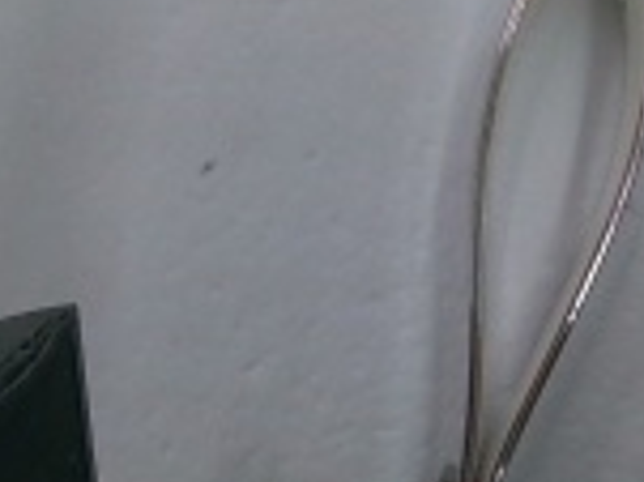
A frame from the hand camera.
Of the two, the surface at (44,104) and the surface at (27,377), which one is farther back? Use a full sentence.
Seen from the camera, of the surface at (44,104) and the surface at (27,377) the further one is the surface at (44,104).
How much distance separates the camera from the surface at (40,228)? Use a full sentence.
The surface at (40,228) has a depth from the camera of 139 millimetres.
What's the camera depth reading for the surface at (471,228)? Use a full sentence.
The depth at the surface at (471,228) is 128 millimetres.
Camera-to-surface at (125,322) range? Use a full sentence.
Along the camera's viewing axis, the surface at (125,322) is 136 millimetres out.
